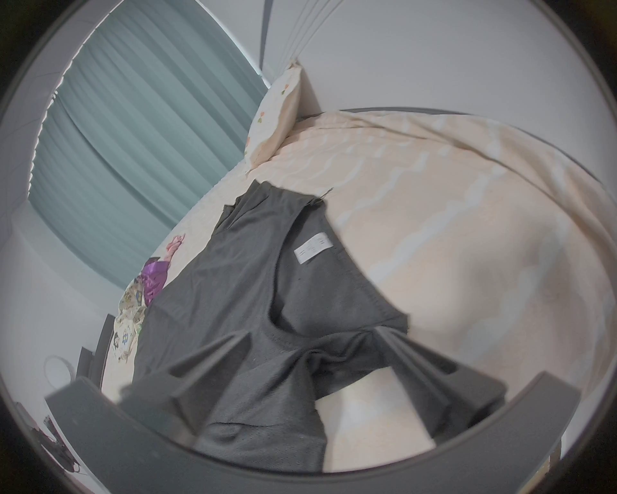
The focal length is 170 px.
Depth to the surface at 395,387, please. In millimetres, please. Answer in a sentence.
From the lens, the surface at 395,387 is about 69 millimetres away.

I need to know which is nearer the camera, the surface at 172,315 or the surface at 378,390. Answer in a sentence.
Comparing how far the surface at 172,315 and the surface at 378,390 are from the camera, the nearer is the surface at 378,390.

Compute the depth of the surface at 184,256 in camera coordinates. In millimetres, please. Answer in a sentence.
The estimated depth of the surface at 184,256 from the camera is 435 millimetres.

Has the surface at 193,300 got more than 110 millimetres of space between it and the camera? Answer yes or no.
Yes.

